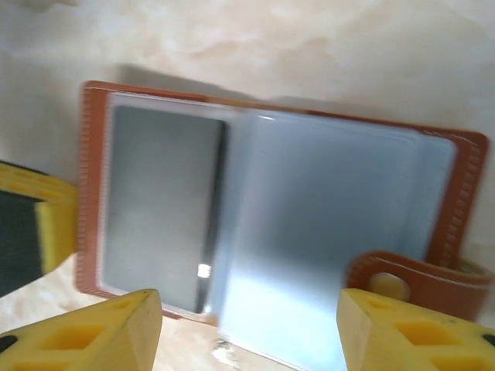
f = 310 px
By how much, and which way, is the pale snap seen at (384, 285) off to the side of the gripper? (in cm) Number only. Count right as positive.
4
